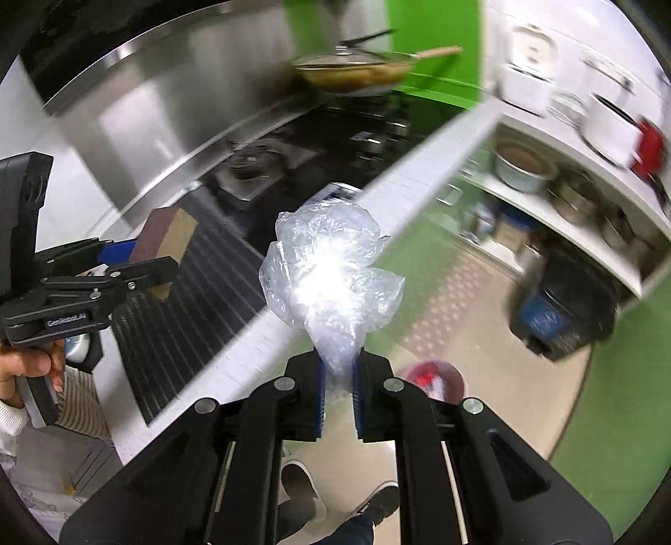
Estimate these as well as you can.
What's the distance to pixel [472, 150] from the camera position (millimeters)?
About 479 mm from the camera.

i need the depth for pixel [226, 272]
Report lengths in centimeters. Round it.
Estimated at 36 cm.

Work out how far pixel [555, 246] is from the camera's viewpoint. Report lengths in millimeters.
Its depth is about 743 mm.

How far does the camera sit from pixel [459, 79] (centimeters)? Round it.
Close to 62 cm.

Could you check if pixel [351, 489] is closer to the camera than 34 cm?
no

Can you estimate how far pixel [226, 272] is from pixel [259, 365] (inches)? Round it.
It comes to 6 in.

